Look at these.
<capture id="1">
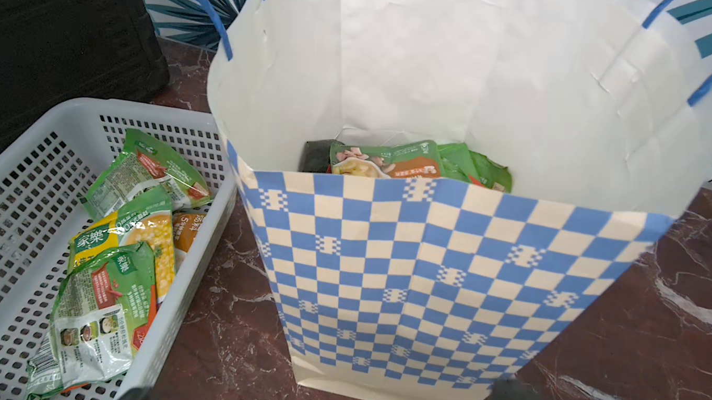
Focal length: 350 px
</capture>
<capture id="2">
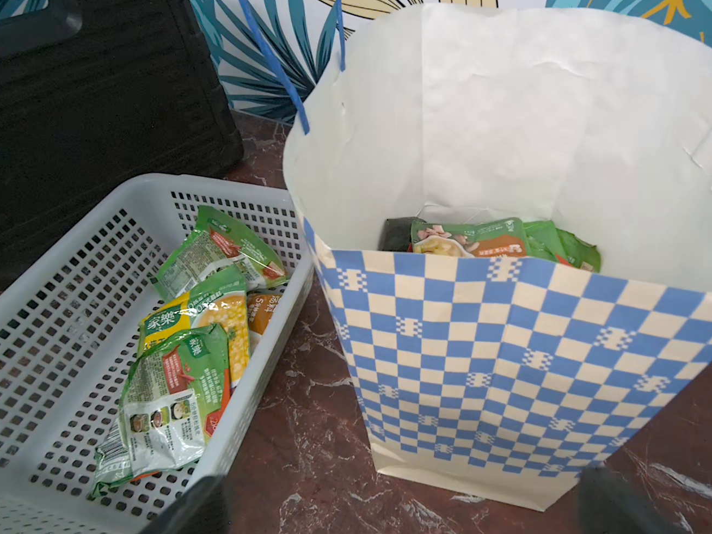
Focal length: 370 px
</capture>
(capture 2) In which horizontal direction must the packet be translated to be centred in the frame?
Right.
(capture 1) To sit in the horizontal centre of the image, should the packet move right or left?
Right.
